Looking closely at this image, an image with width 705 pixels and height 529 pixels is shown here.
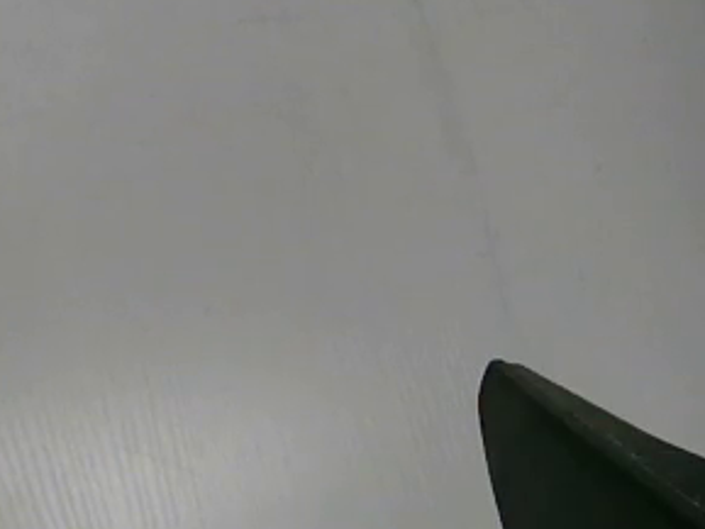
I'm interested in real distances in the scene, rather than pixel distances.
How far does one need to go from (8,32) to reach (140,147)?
0.073 metres

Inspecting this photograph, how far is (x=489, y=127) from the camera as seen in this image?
503 mm

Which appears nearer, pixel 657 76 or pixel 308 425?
pixel 308 425

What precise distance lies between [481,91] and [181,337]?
0.708ft

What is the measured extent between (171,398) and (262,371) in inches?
1.66

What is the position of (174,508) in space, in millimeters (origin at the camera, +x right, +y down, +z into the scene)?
(-70, 96, 370)

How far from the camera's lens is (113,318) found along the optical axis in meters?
0.378

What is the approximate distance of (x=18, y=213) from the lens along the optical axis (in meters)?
0.370

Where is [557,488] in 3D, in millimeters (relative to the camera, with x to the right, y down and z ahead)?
(25, 28, 123)

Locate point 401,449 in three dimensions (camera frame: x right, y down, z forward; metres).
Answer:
(0.020, 0.081, 0.427)

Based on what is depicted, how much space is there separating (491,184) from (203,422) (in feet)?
0.646

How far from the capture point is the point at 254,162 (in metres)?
0.430

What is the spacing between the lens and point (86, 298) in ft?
1.230

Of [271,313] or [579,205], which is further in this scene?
[579,205]

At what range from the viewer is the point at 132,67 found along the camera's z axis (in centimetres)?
41.3

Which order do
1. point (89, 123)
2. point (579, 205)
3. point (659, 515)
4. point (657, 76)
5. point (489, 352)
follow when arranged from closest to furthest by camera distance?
point (659, 515) < point (89, 123) < point (489, 352) < point (579, 205) < point (657, 76)

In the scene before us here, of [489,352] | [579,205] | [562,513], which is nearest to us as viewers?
[562,513]

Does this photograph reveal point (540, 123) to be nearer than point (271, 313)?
No

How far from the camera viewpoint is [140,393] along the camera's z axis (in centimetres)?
37.5

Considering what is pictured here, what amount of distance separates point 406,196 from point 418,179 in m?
0.013

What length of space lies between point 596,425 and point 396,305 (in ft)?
1.072

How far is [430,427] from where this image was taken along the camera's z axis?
43.7 centimetres

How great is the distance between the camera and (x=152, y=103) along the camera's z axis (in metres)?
0.413
